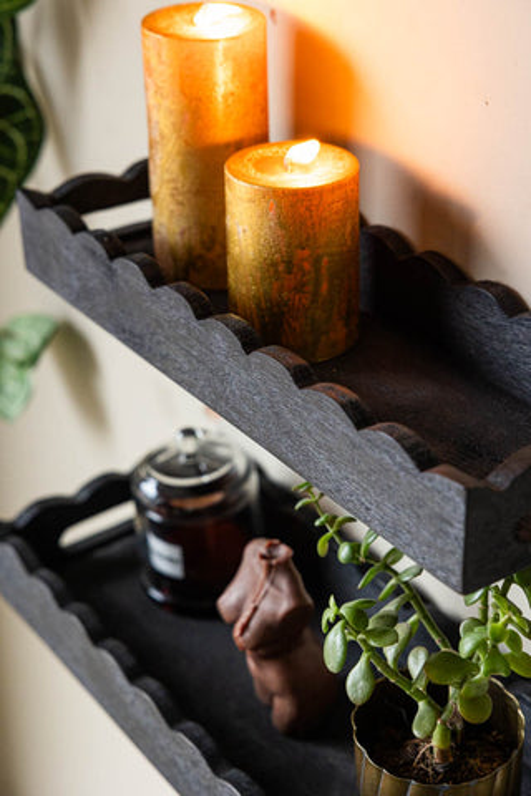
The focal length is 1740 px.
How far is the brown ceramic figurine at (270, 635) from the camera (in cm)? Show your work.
Endpoints: (245, 548), (317, 727)
Real size ≈ 12.5 cm
Size in pixels = √((317 - 245)² + (727 - 548)²) = 193 px
Distance from the camera = focal length × real size / size in pixels = 1740 × 12.5 / 193 = 112.7 cm
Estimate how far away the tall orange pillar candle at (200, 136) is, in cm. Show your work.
Endpoints: (203, 1), (209, 290)
Real size ≈ 17.8 cm
Size in pixels = √((209 - 203)² + (290 - 1)²) = 289 px
Distance from the camera = focal length × real size / size in pixels = 1740 × 17.8 / 289 = 107.2 cm
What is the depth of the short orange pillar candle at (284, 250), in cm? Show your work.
Endpoints: (311, 139), (311, 362)
Real size ≈ 13.0 cm
Size in pixels = 362 - 139 = 223 px
Distance from the camera = focal length × real size / size in pixels = 1740 × 13.0 / 223 = 101.4 cm
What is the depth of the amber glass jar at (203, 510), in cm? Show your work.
Endpoints: (192, 427), (194, 614)
Real size ≈ 13.7 cm
Size in pixels = √((194 - 192)² + (614 - 427)²) = 187 px
Distance from the camera = focal length × real size / size in pixels = 1740 × 13.7 / 187 = 127.5 cm
